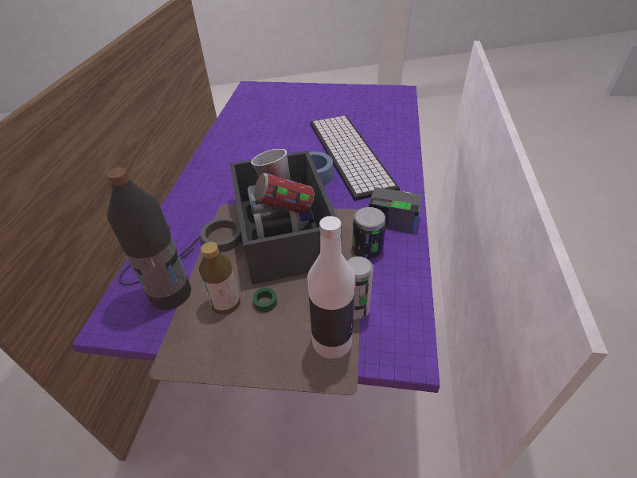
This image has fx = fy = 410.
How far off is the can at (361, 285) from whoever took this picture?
By my estimate, the can at (361, 285) is 29.2 inches from the camera.

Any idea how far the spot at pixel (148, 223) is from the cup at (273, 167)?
Measured in 3D, the distance from the spot at pixel (148, 223) to the cup at (273, 167) is 12.7 inches.

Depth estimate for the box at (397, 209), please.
Measured from the camera, the box at (397, 209) is 37.7 inches away.

